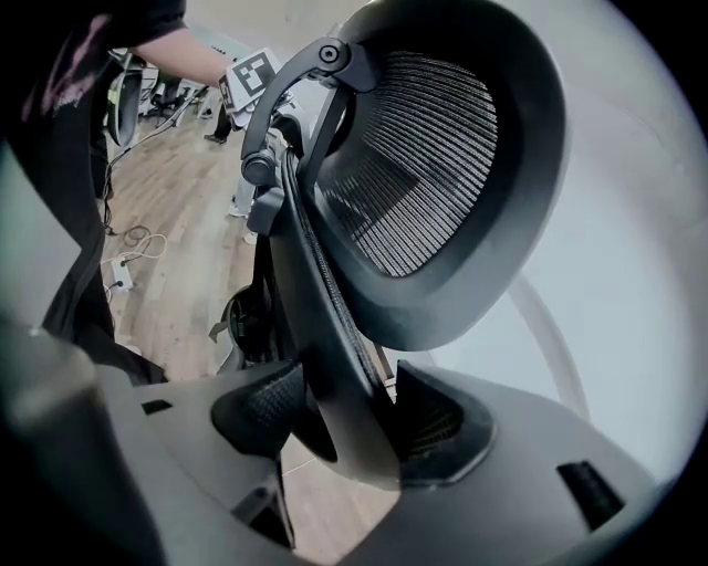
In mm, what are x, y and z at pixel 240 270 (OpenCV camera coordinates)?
(-874, -81, 1133)

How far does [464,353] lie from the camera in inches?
47.75

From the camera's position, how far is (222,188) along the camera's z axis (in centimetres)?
143.7

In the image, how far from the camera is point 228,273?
3.413 feet

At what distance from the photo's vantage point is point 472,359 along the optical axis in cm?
115.6

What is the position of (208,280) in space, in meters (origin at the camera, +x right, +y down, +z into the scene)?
(-0.969, -0.004, 0.900)

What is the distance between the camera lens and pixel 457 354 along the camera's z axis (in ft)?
4.073

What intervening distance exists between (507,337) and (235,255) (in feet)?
7.512

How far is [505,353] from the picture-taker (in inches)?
39.94

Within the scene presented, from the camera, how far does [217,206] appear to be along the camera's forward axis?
1268 millimetres

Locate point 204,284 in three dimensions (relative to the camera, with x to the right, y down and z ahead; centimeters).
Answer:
(-97.1, 2.5, 86.2)

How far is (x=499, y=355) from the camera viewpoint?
1.038 meters

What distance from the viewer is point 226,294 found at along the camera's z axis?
94.9 cm
